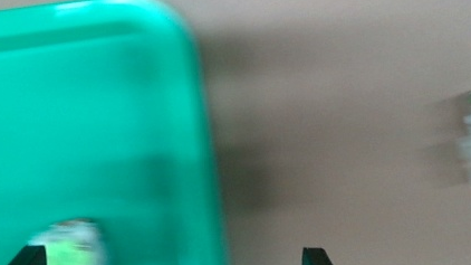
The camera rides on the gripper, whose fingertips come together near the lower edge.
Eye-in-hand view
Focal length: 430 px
Report the distance the button at (74, 263) lies ahead of the fingertips along the gripper's heading.
[a] 11 cm
[b] 16 cm
[a]
How far do I shift left or right to line up with the button at (74, 263)?
[a] 7 cm right
[b] 7 cm left
[b]
